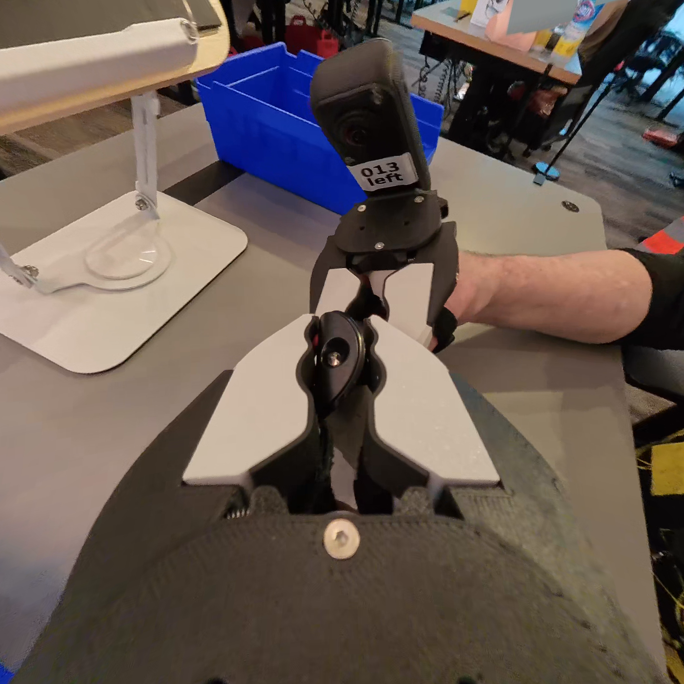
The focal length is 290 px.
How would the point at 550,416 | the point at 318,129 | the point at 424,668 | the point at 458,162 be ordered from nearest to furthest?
the point at 424,668
the point at 550,416
the point at 318,129
the point at 458,162

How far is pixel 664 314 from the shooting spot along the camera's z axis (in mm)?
307

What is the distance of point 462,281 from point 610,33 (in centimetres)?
227.0

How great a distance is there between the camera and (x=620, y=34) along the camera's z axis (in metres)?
1.388

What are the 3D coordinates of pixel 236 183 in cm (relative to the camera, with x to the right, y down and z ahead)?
(-15.1, -22.8, 41.3)

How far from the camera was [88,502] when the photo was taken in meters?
0.197

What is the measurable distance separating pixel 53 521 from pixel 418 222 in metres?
0.306

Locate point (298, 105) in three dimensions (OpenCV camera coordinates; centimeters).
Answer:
(-7.4, -41.5, 50.3)

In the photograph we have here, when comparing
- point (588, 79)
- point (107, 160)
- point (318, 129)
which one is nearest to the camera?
point (318, 129)

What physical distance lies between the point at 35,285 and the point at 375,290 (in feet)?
1.005

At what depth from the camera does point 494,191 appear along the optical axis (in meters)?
0.536

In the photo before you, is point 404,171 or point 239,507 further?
point 404,171

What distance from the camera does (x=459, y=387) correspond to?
0.086 m

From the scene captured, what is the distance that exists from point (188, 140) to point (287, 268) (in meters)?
0.305

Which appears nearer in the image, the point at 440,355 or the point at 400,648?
the point at 400,648

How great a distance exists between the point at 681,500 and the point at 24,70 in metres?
0.545

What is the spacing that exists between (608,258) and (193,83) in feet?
9.291

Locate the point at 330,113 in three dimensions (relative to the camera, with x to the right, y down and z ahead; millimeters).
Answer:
(-5, -113, 141)

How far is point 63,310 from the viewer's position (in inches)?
10.35

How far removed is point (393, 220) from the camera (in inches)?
7.52

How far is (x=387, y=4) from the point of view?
174.89 inches

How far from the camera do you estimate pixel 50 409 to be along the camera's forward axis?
22.3cm

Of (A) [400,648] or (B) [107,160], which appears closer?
(A) [400,648]
